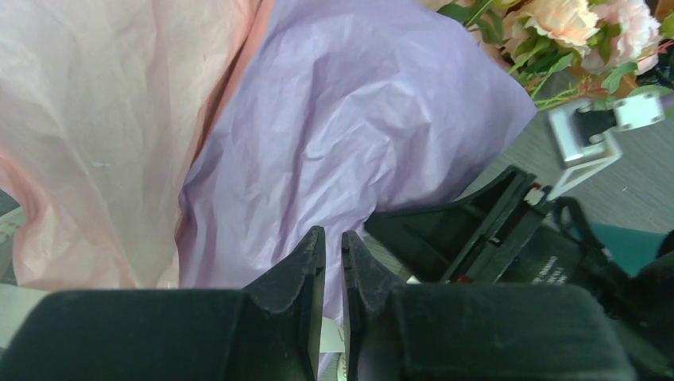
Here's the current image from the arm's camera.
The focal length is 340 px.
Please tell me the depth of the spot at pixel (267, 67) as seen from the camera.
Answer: About 24.2 centimeters.
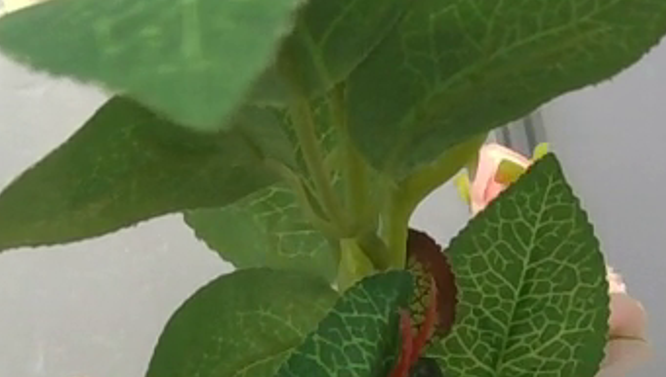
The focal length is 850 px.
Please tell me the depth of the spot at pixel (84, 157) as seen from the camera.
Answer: About 11.5 centimeters.
